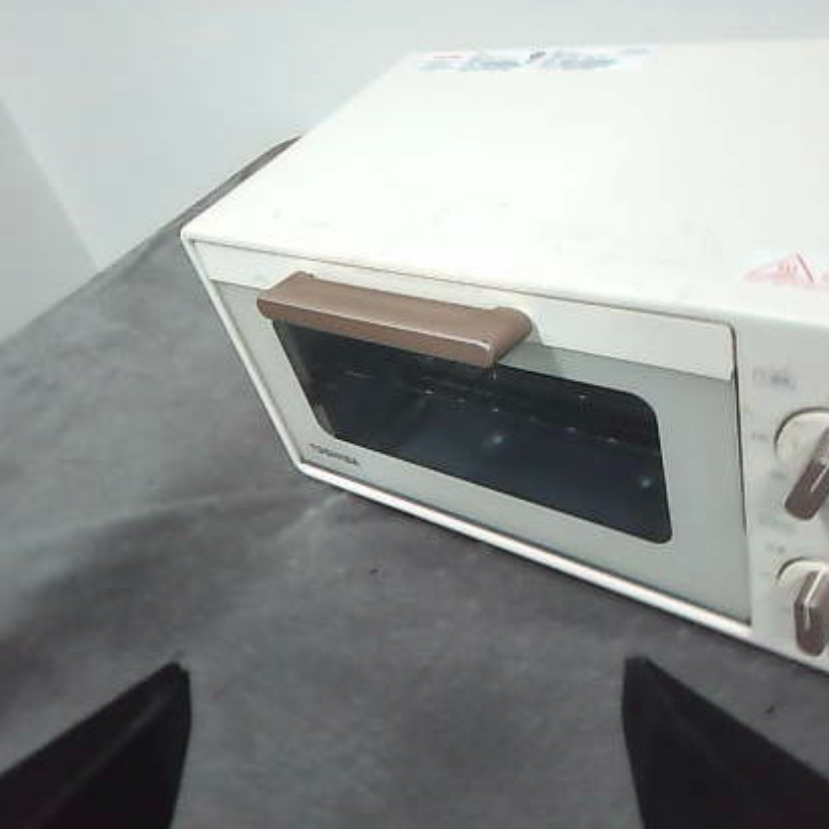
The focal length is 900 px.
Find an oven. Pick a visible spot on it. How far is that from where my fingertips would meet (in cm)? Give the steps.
Where the fingertips would meet: pixel (408, 689), depth ≈ 12.3 cm
Oven: pixel (645, 193), depth ≈ 35.8 cm
Ahead = object depth − fingertip depth = 35.8 − 12.3 = 23.5 cm
Right of the fingertips ≈ 9.5 cm
Down from the fingertips ≈ -14.0 cm
Distance = √(ahead² + right² + down²) = √(23.5² + 9.5² + (-14.0)²) = 29.0 cm
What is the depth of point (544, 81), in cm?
46.8
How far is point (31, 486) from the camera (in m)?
0.694
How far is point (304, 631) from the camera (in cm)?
51.5
